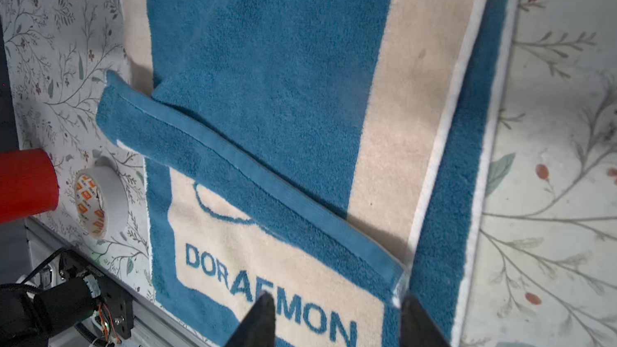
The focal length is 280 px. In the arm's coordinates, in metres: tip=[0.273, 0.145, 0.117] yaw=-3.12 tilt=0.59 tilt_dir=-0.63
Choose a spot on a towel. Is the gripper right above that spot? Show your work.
Towel: pixel (303, 36)
Spot straight below the gripper: (407, 212)
Offset right in the image ≈ -0.074 m
Offset up in the image ≈ 0.114 m
Image right, in the arm's axes = (cos(yaw), sin(yaw)) = (cos(-3.12), sin(-3.12)) = (-1.000, -0.022)
Image up, in the arm's axes = (-sin(yaw), cos(yaw)) = (0.022, -1.000)
Move = offset right × image right + offset up × image up = -0.074 × (-1.000, -0.022) + 0.114 × (0.022, -1.000) = (0.077, -0.112) m
Goal = tip + move = (0.273, 0.145) + (0.077, -0.112) = (0.350, 0.033) m
Length of the move = √(0.077² + (-0.112)²) = 0.136 m
Lined up (within 0.02 m)? 0.136 ≥ 0.02, so no
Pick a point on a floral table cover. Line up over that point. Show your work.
Floral table cover: pixel (608, 308)
Spot straight below the gripper: (407, 212)
Offset right in the image ≈ 0.106 m
Offset up in the image ≈ -0.035 m
Image right, in the arm's axes = (cos(yaw), sin(yaw)) = (cos(-3.12), sin(-3.12)) = (-1.000, -0.022)
Image up, in the arm's axes = (-sin(yaw), cos(yaw)) = (0.022, -1.000)
Move = offset right × image right + offset up × image up = 0.106 × (-1.000, -0.022) + (-0.035) × (0.022, -1.000) = (-0.107, 0.033) m
Goal = tip + move = (0.273, 0.145) + (-0.107, 0.033) = (0.166, 0.178) m
Length of the move = √((-0.107)² + 0.033²) = 0.112 m
Lined up before the move (within 0.02 m)? 0.112 ≥ 0.02, so no
